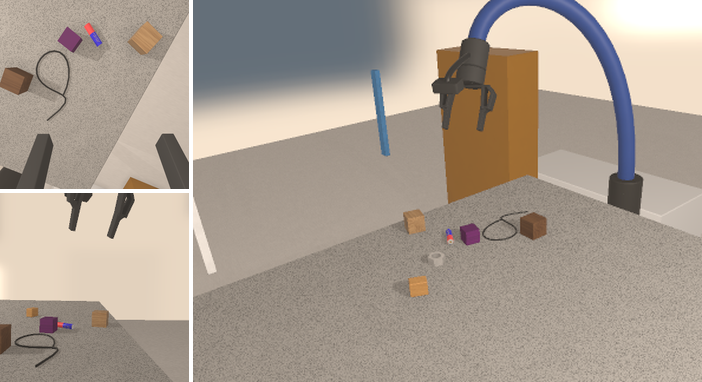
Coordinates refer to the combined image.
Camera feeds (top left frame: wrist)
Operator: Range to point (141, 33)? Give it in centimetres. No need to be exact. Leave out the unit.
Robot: 27
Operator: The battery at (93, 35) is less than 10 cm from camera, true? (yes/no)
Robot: No
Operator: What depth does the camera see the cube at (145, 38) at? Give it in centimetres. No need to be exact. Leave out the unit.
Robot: 27
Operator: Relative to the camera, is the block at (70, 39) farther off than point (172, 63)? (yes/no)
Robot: No
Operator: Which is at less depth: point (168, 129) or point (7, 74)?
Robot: point (7, 74)
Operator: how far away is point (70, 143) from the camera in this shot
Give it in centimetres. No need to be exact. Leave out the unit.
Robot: 37
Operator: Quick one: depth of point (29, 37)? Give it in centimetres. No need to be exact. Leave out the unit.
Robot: 31
